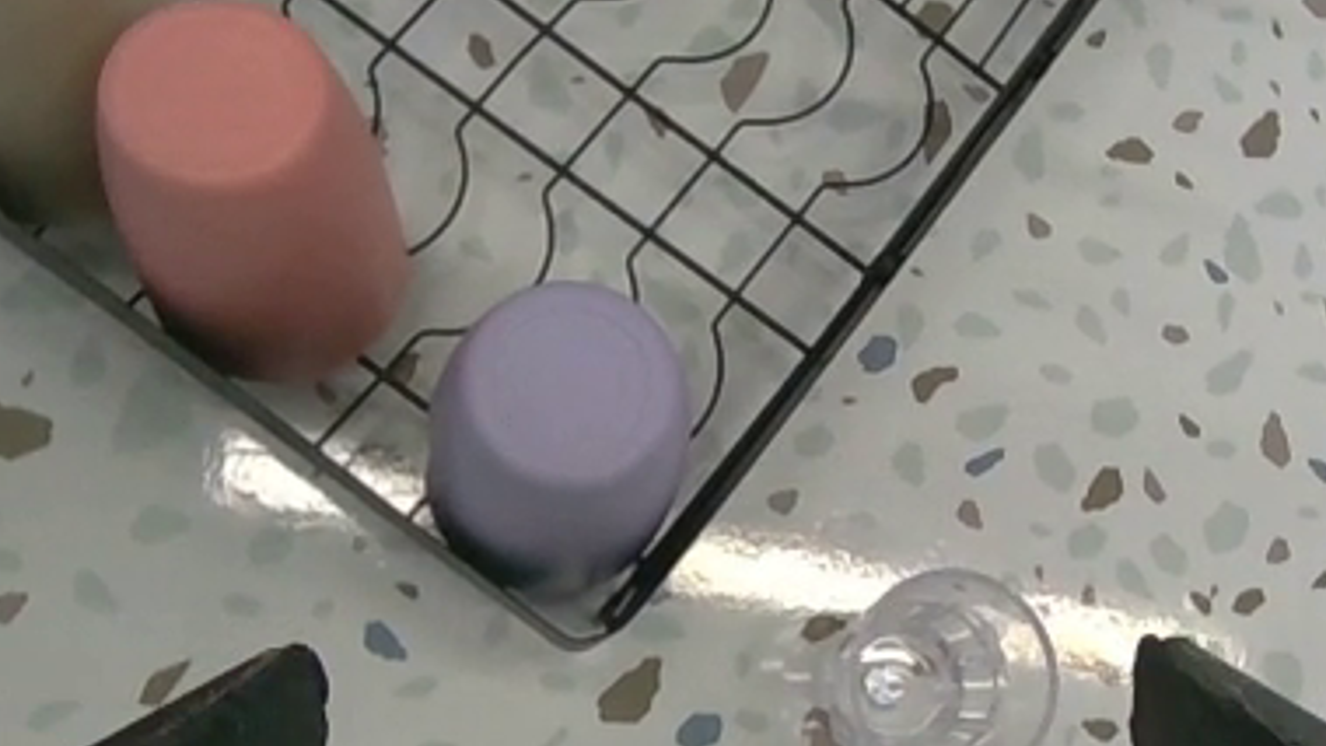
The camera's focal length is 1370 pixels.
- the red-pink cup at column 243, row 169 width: 67 millimetres
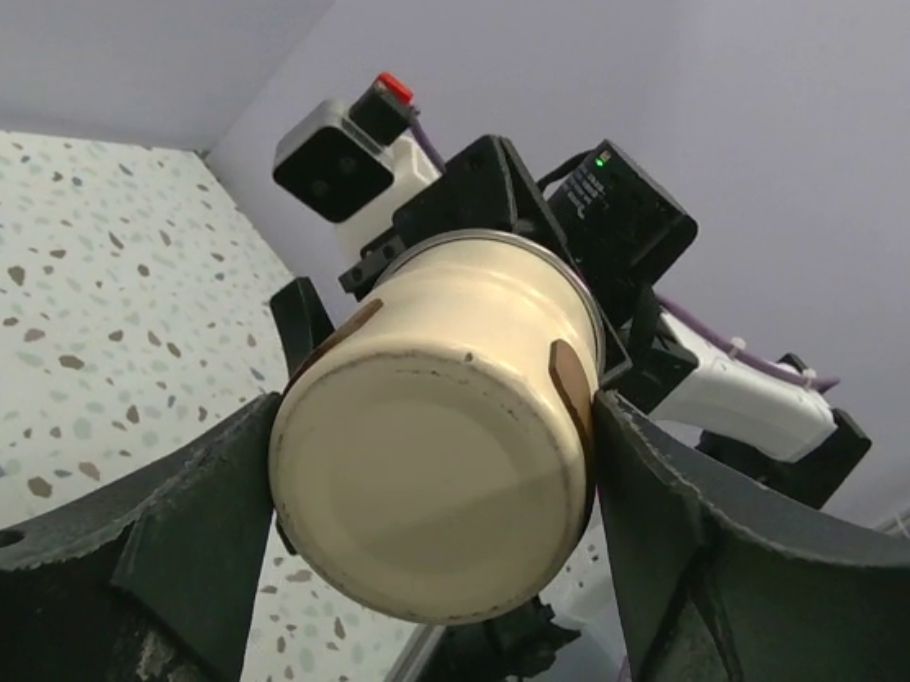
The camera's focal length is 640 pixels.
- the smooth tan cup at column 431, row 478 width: 62 millimetres
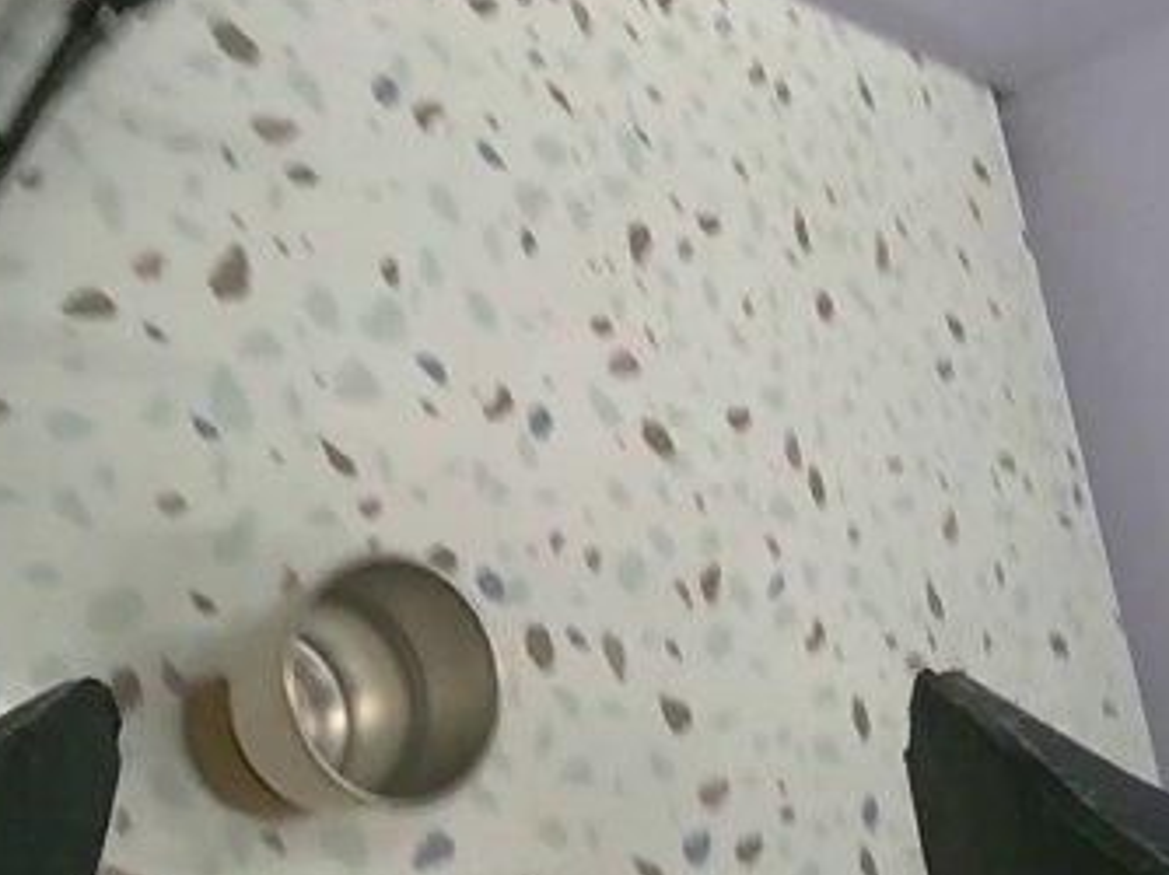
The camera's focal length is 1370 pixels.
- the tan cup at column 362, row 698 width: 98 millimetres
